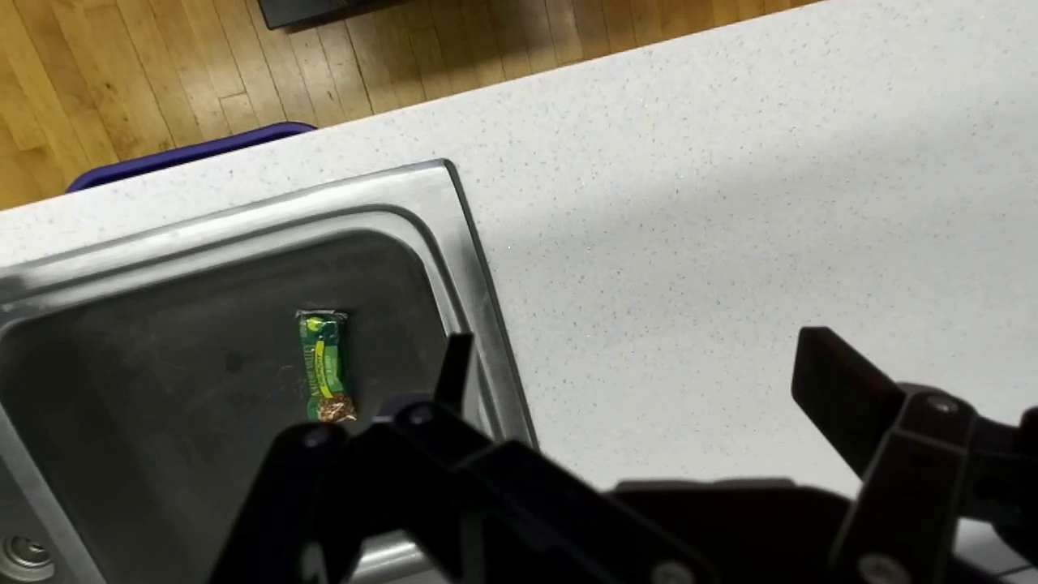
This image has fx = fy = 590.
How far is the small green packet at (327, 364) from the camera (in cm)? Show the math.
Actual span ≈ 4.0 cm
Edges: (305, 367), (344, 363)
Span in pixels = √((344 - 305)² + (367 - 363)²) = 39 px
Depth = focal length · actual span / span in pixels = 590 · 4.0 / 39 = 60.5 cm
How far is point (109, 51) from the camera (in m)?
1.162
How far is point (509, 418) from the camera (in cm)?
52.5
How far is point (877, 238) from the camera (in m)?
0.519
